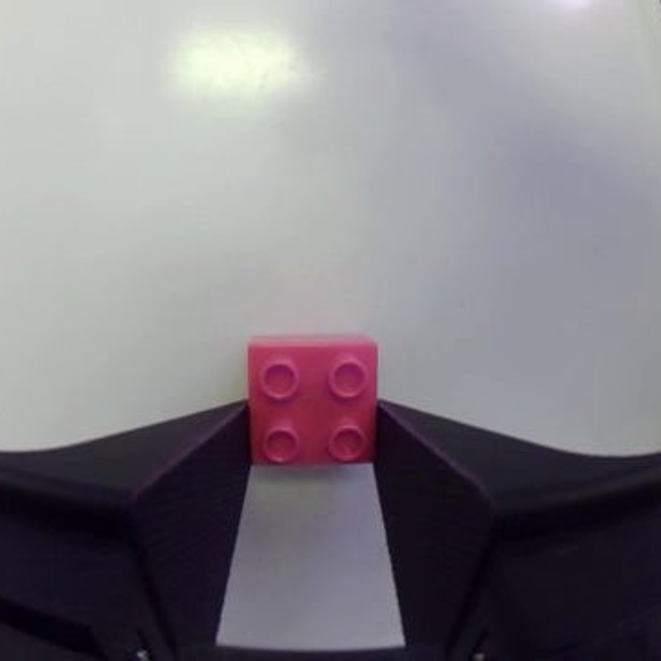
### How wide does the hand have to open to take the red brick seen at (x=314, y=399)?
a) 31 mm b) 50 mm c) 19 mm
a

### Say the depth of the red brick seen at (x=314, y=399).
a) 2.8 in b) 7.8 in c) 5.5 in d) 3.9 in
d

